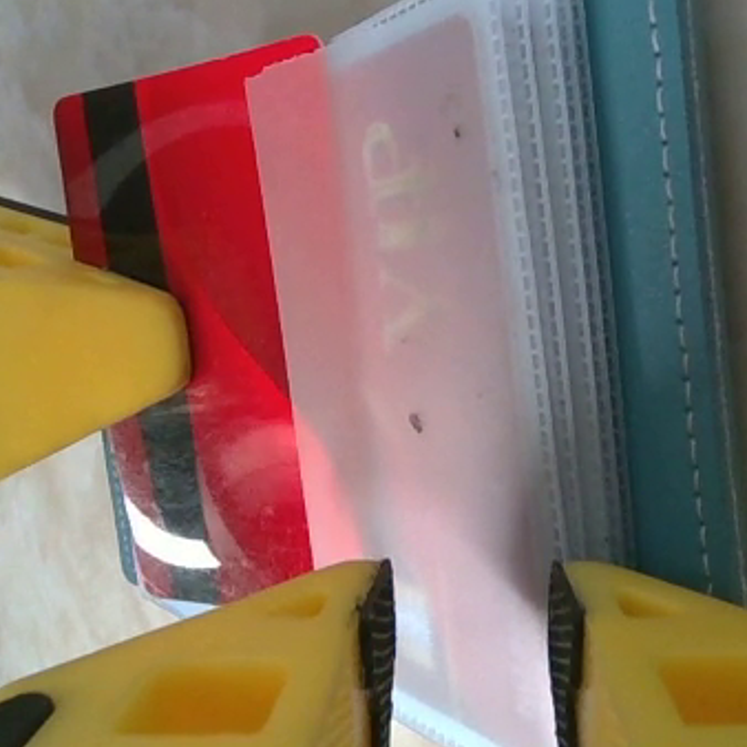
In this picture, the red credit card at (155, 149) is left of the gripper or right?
Left.
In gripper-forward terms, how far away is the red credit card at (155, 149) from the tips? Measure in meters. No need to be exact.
0.06 m.
